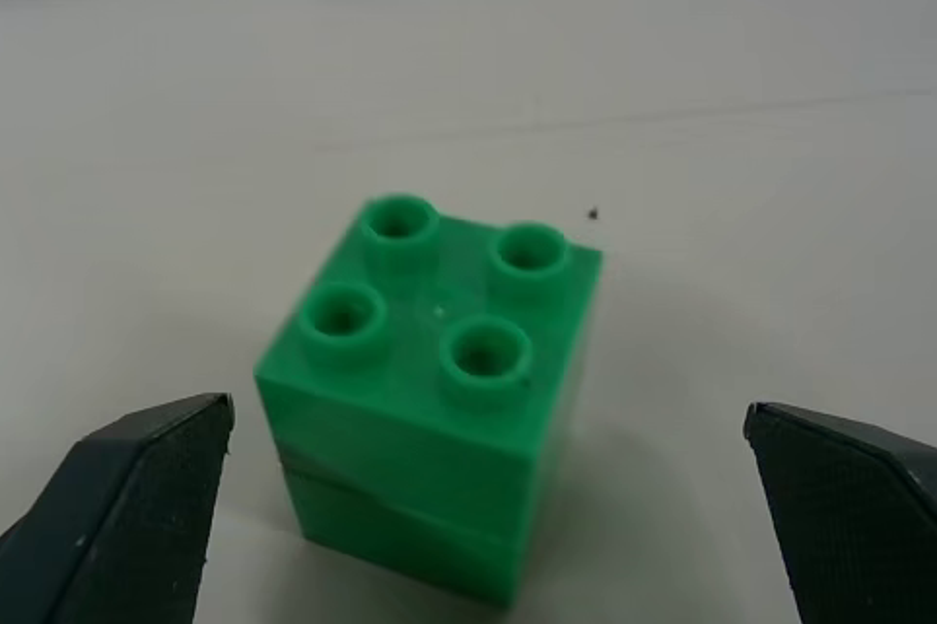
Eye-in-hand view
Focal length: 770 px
How wide is the small green studded plastic cube, for grasping purposes, in millimeters?

Probably around 36 millimeters.

What is the true length of the small green studded plastic cube, not its size in pixels, in millimeters?

Around 51 millimeters long.

So how far away from us is the small green studded plastic cube in this picture, in millimeters?

The small green studded plastic cube sits about 89 millimeters away.

